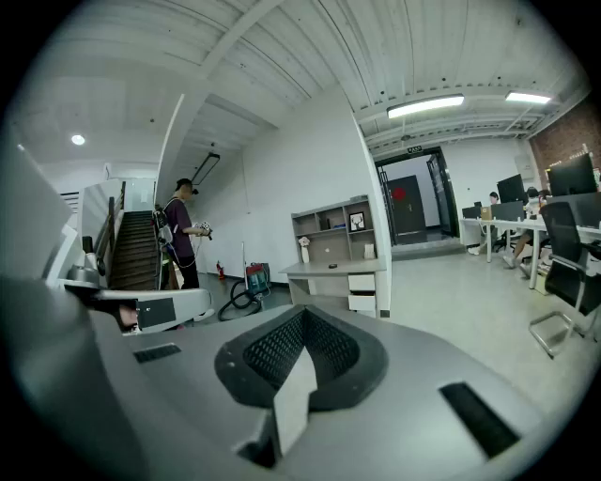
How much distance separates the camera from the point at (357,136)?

130 centimetres

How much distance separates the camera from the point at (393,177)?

385 centimetres

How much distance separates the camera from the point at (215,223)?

317 centimetres

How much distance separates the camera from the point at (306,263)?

161 centimetres

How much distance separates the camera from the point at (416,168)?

342 centimetres

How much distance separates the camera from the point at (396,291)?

180 centimetres

